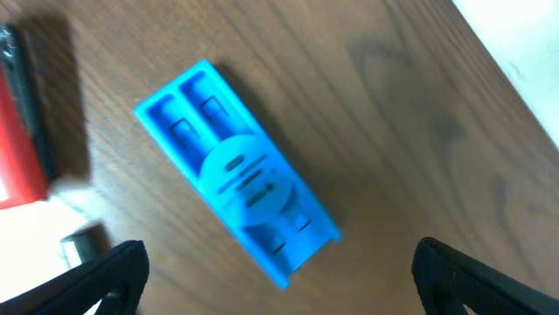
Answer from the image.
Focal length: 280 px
Operator: What is the depth value of pixel 454,75?
Robot: 9.0 in
Operator: How far off is pixel 230,291 from whoever took this picture?
Robot: 7.5 in
Operator: Compared with pixel 20,52, is pixel 437,62 closer to the camera? Answer yes or no.
Robot: no
Operator: the camera and pixel 153,185 less than 5 in apart? Answer yes or no.
Robot: no
Operator: In this picture, how far from the camera is pixel 465,174?
Robot: 9.2 in
